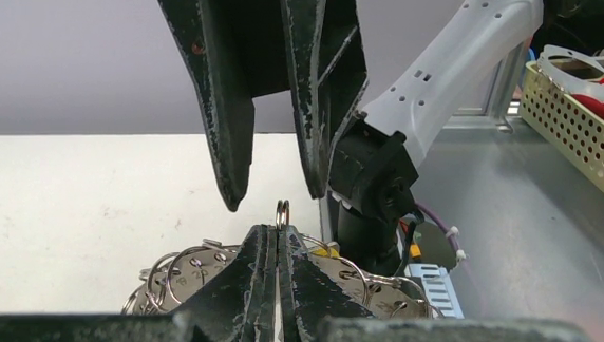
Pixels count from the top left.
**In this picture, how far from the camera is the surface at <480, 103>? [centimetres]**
74.3 centimetres.

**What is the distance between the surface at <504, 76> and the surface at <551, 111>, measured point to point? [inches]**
3.5 inches.

